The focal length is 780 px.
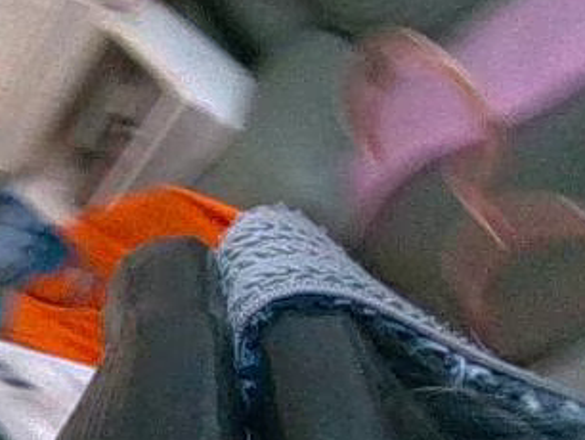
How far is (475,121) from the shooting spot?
35.50 inches

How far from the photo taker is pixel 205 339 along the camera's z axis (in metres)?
0.071

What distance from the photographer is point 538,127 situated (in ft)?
2.885

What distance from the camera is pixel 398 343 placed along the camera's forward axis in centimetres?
9.1

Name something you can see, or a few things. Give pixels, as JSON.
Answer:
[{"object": "blue checked cloth", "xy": [455, 372]}]

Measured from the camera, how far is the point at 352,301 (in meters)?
0.082

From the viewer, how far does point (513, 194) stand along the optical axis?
91.2 centimetres

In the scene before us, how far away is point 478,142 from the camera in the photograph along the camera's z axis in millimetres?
885

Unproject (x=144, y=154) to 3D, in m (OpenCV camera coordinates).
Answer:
(-0.225, -0.100, 1.162)

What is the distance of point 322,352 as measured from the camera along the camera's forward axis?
0.233 feet
